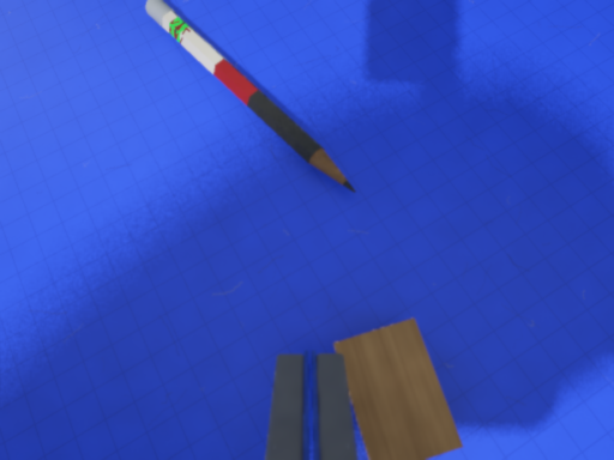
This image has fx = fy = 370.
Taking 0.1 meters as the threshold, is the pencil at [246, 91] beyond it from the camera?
yes
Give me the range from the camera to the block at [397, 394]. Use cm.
approximately 11.9 centimeters
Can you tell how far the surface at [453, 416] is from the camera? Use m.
approximately 0.130 meters
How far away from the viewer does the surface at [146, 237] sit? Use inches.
approximately 6.0 inches
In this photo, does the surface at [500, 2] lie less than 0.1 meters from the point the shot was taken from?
no
